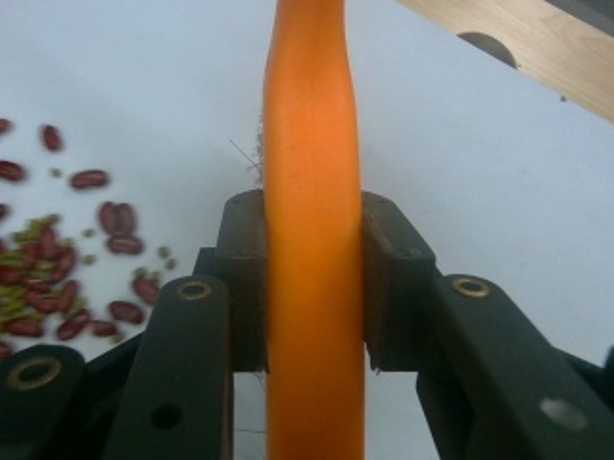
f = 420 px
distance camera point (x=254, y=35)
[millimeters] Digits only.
234
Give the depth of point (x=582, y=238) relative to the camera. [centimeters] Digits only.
23.0
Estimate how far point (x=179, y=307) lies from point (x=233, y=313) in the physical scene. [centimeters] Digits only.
1.2
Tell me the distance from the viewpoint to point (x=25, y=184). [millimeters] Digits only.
180
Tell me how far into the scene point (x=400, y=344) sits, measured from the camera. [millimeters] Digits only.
82
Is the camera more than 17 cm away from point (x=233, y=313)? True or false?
false
